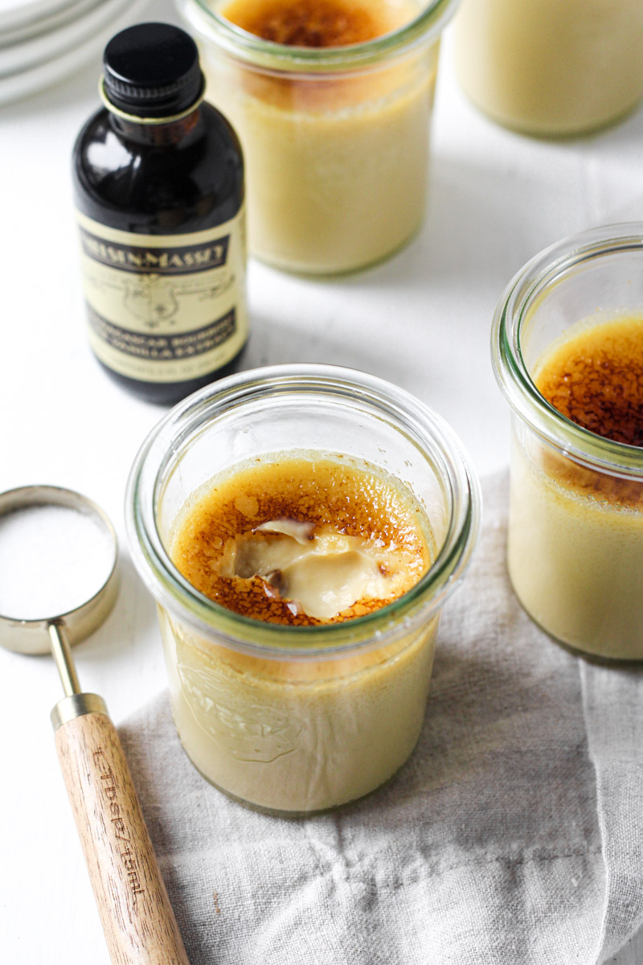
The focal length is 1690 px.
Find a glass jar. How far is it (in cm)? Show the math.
Pixel: (300, 674)
Opposite edges: (296, 812), (304, 368)
Span in pixels = sqrt((304 - 296)**2 + (812 - 368)**2) = 444 px
True span ~ 9.1 cm
Distance = focal length * true span / span in pixels = 1690 * 9.1 / 444 = 34.6 cm
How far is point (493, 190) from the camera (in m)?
0.495
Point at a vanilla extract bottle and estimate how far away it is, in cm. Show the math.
Pixel: (162, 220)
Opposite edges: (148, 23), (170, 402)
Span in pixels = sqrt((170 - 148)**2 + (402 - 23)**2) = 380 px
True span ~ 8.7 cm
Distance = focal length * true span / span in pixels = 1690 * 8.7 / 380 = 38.7 cm
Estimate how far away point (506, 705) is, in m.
0.381
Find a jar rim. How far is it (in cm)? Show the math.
Pixel: (322, 633)
Opposite edges: (125, 515), (478, 511)
Span in pixels = sqrt((478 - 125)**2 + (515 - 511)**2) = 353 px
True span ~ 6.9 cm
Distance = focal length * true span / span in pixels = 1690 * 6.9 / 353 = 33.0 cm
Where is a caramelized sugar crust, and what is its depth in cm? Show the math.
Pixel: (302, 503)
Opposite edges: (170, 548), (423, 511)
Span in pixels = sqrt((423 - 170)**2 + (548 - 511)**2) = 256 px
True span ~ 5.4 cm
Distance = focal length * true span / span in pixels = 1690 * 5.4 / 256 = 35.6 cm
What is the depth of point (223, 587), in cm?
34.3
